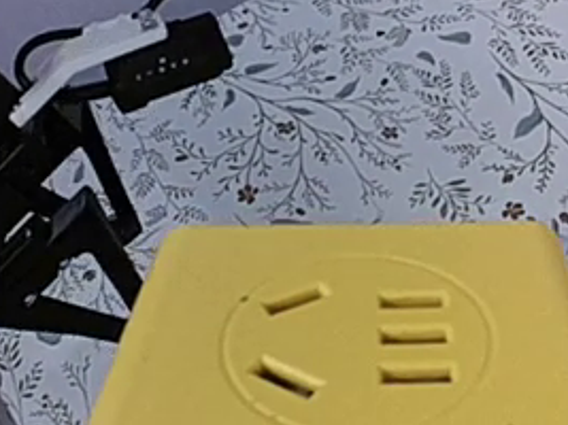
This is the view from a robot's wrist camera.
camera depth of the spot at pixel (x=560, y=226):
49.5 cm
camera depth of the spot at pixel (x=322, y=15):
71.0 cm
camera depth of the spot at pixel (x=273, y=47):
69.5 cm
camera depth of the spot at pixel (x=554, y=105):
56.8 cm
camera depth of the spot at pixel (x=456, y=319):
8.5 cm
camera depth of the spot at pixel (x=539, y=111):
56.7 cm
